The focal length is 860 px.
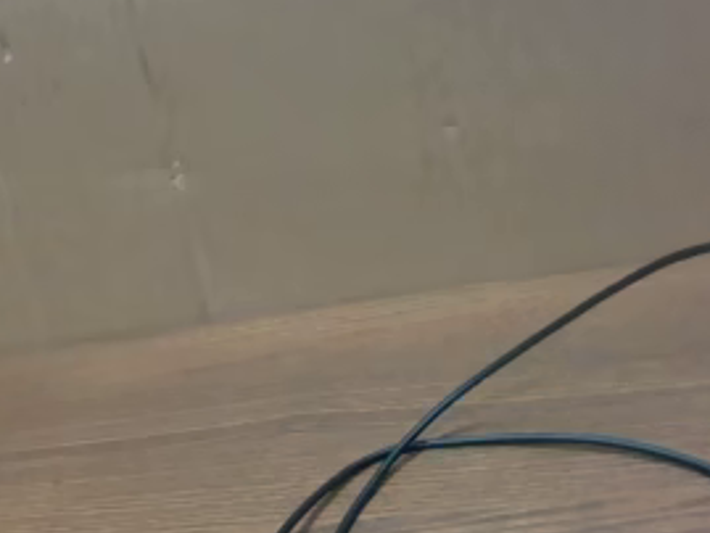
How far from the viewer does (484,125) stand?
596 mm

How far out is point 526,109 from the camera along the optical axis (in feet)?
1.940

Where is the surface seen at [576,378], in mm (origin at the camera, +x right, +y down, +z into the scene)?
(120, 63, 493)

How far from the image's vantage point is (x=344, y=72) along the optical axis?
1.924 ft

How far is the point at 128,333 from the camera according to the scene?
25.96 inches

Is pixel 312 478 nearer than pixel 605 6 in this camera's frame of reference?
Yes

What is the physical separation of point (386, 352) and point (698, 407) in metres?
0.186

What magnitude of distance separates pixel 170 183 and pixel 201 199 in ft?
0.084

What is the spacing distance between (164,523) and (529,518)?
0.178 metres

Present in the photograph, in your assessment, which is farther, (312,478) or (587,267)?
(587,267)

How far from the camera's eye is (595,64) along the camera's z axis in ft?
1.901

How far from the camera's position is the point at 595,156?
600 mm

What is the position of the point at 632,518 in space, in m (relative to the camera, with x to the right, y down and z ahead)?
(0.118, 0.109, 0.381)

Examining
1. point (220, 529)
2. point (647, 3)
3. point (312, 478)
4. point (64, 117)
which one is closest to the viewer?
point (220, 529)

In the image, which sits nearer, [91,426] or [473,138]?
[91,426]

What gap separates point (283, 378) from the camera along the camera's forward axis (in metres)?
0.547

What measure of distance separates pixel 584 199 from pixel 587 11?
12.0 cm

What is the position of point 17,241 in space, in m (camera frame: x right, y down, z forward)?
(-0.262, -0.020, 0.639)

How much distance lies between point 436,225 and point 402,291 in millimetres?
55

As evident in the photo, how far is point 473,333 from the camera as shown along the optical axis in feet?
1.848

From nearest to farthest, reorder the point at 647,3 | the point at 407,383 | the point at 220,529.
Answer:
the point at 220,529 → the point at 407,383 → the point at 647,3

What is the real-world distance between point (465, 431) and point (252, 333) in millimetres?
211

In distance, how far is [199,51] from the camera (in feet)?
1.918
